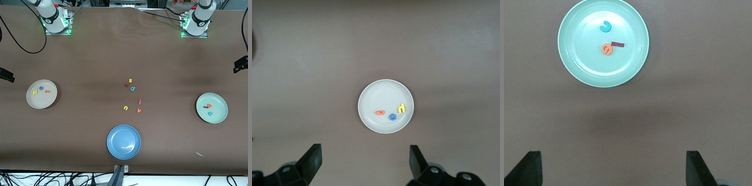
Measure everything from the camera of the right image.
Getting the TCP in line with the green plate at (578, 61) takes 10.6 centimetres to the left and 3.4 centimetres up.
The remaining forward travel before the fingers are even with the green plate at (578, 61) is 38.4 centimetres.
